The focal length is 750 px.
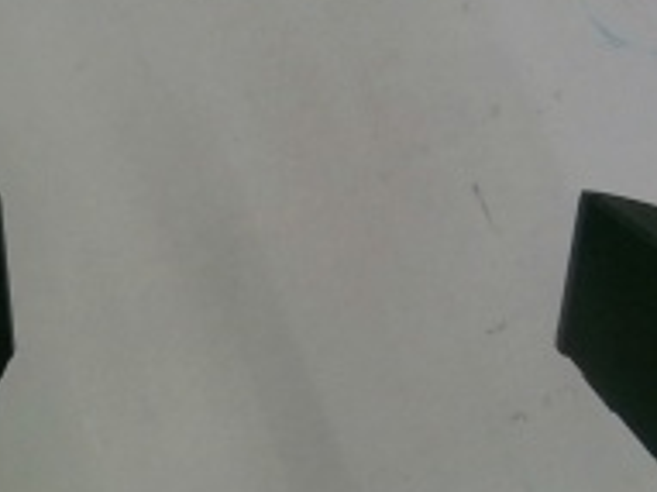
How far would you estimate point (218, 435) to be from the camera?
230mm

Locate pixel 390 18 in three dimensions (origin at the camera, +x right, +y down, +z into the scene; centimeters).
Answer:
(2.0, -7.6, 25.0)

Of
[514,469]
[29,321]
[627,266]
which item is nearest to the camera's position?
[627,266]

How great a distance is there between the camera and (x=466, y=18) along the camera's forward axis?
254 millimetres

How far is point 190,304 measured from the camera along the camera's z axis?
232mm

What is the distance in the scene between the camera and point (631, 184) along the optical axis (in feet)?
0.85

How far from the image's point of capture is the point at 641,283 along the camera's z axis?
0.09 meters

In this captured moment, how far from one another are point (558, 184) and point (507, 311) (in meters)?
0.04

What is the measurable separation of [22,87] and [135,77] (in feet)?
0.12

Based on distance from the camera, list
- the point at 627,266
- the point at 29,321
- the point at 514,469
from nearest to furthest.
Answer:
1. the point at 627,266
2. the point at 29,321
3. the point at 514,469

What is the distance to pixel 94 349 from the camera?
0.740 feet

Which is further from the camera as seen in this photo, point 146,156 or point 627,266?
point 146,156

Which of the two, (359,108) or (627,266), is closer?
(627,266)

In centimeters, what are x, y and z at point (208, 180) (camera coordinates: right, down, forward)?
(-3.9, -2.1, 23.5)

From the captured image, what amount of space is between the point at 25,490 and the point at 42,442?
0.049 ft

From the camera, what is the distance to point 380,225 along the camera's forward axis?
0.24 m

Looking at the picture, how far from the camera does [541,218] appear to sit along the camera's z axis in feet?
0.83

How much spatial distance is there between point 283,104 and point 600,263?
0.514 feet

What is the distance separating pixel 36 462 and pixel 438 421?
0.12 metres

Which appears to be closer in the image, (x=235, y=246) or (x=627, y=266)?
(x=627, y=266)

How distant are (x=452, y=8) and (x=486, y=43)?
16 mm

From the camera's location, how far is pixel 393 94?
0.812ft

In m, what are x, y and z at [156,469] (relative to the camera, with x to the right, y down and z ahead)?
(-0.052, 0.068, 0.226)
